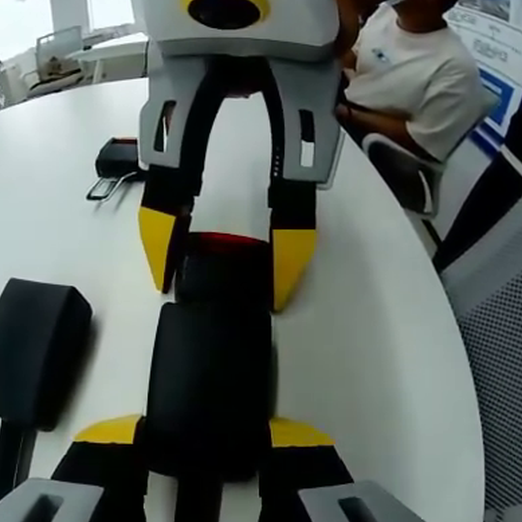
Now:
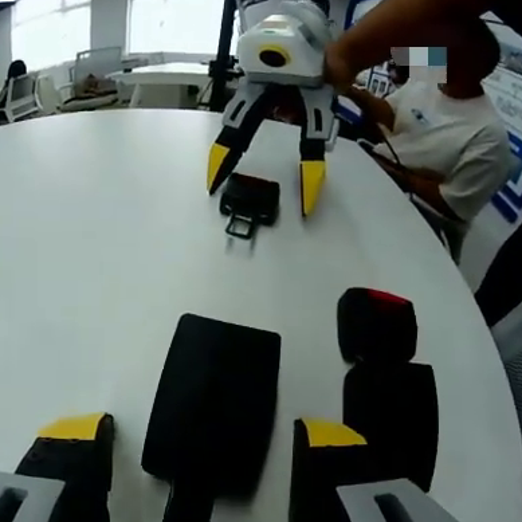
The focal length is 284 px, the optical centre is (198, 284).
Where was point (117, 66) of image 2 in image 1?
[77, 45]
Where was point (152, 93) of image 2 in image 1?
[115, 66]
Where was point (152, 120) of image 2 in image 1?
[83, 98]
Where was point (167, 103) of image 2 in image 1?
[131, 74]
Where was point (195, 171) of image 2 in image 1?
[98, 142]
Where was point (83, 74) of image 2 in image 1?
[46, 58]
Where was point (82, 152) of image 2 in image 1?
[10, 145]
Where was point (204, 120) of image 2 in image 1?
[134, 88]
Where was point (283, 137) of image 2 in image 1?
hidden
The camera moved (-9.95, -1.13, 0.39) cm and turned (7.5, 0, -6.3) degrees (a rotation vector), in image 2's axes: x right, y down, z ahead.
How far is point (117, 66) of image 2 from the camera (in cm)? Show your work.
Same point in image 1: (77, 45)
Lens distortion: too large to triangulate
Depth ≈ 203.1 cm
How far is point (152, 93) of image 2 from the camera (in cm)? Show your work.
Same point in image 1: (115, 66)
Lens distortion: too large to triangulate
Depth ≈ 205.8 cm
